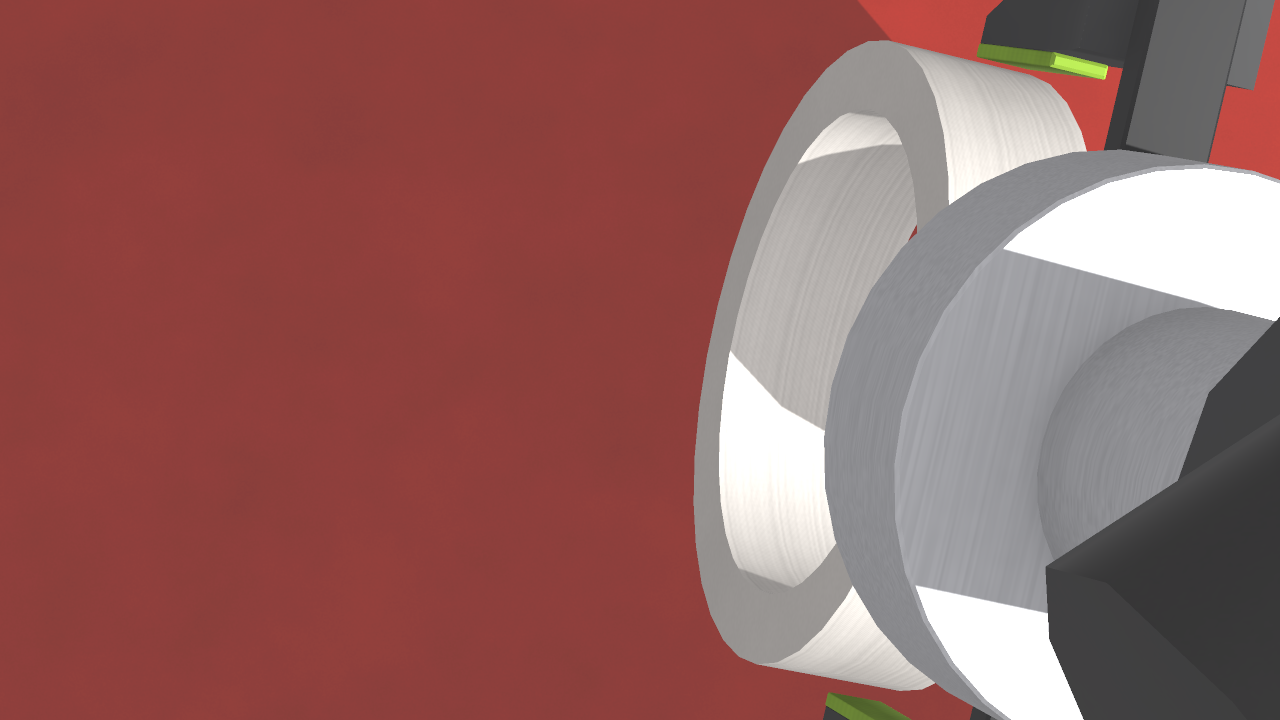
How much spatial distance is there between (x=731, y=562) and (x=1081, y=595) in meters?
0.265

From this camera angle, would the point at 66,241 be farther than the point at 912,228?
Yes

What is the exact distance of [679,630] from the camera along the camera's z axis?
4.875 ft

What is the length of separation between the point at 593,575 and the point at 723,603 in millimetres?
870

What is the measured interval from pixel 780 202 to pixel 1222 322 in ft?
0.522

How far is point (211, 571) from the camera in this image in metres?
1.489

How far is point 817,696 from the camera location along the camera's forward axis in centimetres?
148.1

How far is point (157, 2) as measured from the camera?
153.1 cm

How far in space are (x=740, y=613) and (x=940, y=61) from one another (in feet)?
0.300

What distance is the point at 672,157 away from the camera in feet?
4.987

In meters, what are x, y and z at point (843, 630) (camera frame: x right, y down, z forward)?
(0.030, 0.040, 0.580)

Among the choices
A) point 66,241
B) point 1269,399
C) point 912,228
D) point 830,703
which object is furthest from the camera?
point 66,241

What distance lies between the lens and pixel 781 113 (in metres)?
1.524

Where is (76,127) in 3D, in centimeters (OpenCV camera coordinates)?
(-21.8, -9.0, 152.1)

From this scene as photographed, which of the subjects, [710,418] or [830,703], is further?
[710,418]

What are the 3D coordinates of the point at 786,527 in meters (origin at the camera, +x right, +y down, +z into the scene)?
(0.024, 0.027, 0.633)

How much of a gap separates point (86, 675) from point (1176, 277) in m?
1.027

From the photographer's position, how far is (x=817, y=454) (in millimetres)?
644

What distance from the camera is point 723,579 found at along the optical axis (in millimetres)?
623

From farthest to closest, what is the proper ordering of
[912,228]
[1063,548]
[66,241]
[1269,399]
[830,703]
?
[66,241]
[912,228]
[830,703]
[1063,548]
[1269,399]

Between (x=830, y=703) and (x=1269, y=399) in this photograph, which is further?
(x=830, y=703)

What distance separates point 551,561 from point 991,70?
905mm

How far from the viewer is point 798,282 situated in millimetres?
643
